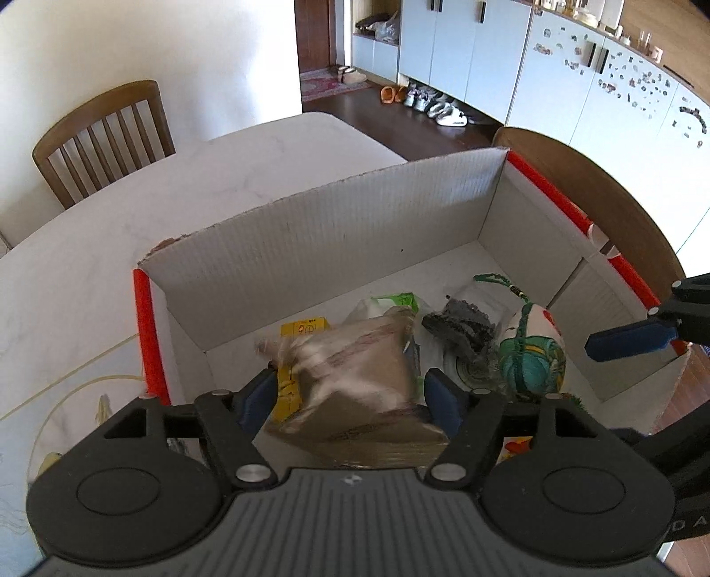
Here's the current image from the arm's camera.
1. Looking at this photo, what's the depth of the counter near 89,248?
Around 31 centimeters
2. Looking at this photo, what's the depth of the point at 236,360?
Around 24 centimeters
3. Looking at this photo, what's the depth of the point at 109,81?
Around 65 centimeters
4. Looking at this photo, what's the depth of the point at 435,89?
Around 195 centimeters
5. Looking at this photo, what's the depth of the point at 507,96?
Around 149 centimeters
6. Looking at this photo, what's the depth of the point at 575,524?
Around 4 centimeters
